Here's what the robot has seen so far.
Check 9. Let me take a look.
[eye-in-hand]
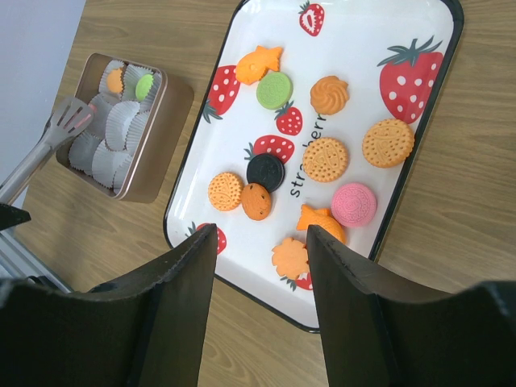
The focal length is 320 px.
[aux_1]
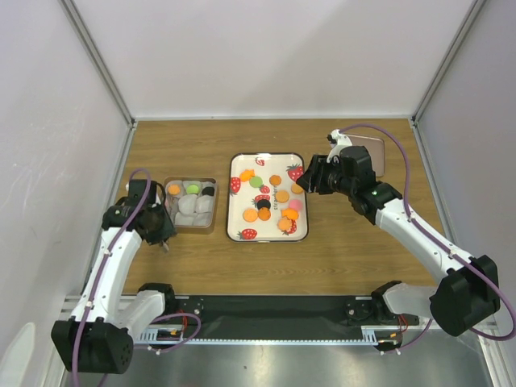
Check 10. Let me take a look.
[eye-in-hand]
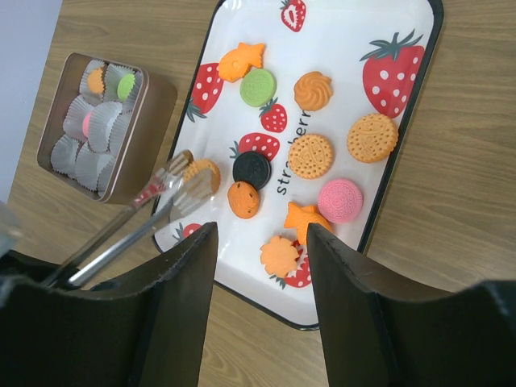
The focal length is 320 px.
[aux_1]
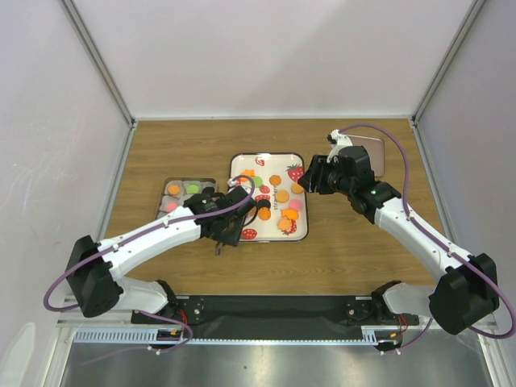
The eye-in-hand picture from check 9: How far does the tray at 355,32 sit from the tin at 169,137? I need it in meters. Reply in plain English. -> It's about 0.263m.
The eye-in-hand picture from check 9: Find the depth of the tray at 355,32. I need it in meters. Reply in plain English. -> I'd estimate 0.334m.
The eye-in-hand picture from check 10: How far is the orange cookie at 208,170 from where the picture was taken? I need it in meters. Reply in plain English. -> Roughly 0.366m.
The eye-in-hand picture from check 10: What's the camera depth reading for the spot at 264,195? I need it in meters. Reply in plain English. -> 0.356m from the camera.
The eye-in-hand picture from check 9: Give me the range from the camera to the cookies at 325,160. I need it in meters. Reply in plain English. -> That's 0.325m.
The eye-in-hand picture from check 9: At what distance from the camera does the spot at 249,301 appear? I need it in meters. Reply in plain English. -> 0.365m from the camera.
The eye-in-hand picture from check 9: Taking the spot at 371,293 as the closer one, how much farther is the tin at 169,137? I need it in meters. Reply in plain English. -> Around 0.365m, I think.
